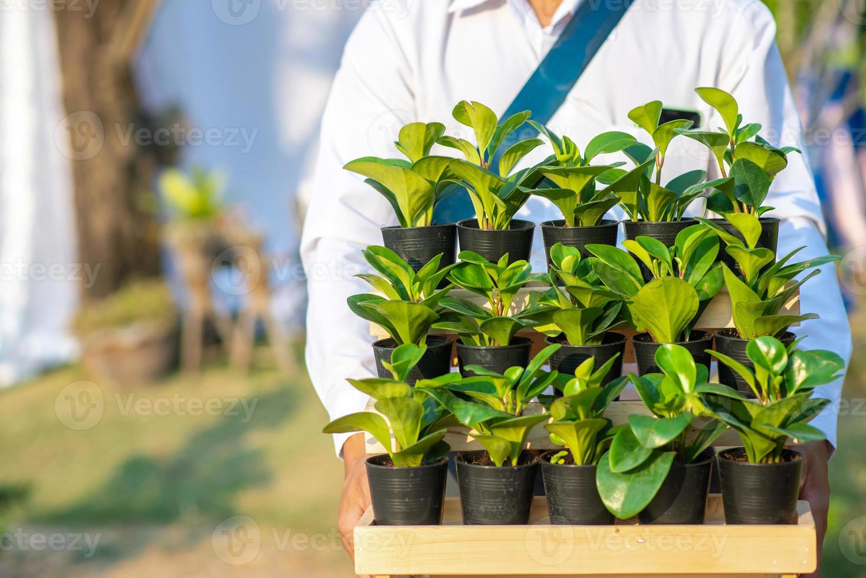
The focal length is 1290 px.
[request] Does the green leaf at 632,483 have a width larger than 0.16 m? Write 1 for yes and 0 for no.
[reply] 0
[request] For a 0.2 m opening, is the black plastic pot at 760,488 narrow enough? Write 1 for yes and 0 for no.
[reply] 1
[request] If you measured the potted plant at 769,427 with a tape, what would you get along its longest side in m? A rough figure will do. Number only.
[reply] 0.2
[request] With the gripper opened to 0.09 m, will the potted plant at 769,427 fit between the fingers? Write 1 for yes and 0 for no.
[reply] 0
